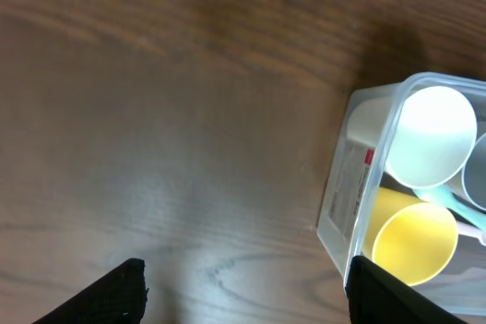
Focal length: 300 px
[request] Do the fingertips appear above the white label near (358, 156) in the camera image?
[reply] No.
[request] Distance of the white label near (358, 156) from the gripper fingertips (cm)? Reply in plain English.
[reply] The white label near (358, 156) lies roughly 19 centimetres from the fingertips.
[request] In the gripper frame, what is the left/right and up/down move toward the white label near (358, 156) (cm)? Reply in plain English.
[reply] The sideways and vertical offset from the gripper's axis to the white label near (358, 156) is 10 centimetres right and 3 centimetres down.
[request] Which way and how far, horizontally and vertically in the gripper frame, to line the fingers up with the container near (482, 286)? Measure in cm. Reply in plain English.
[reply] Aligning the claw with the container near (482, 286) in the tool frame takes 31 centimetres right and 23 centimetres down.
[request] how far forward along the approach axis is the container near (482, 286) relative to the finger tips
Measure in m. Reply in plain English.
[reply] The axial distance from the jaws to the container near (482, 286) is 0.20 metres.
